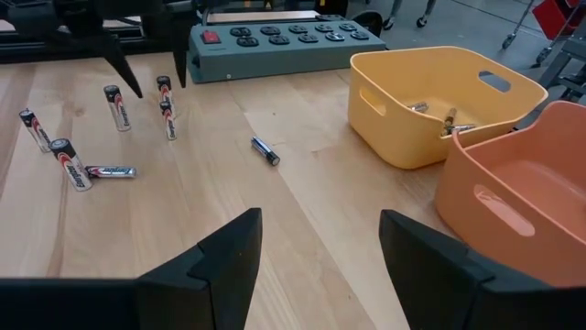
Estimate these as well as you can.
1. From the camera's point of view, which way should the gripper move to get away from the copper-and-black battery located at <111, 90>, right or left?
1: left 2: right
2
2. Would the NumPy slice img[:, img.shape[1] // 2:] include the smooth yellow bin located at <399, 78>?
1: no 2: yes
2
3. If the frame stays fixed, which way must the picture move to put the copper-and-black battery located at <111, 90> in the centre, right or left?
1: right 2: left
1
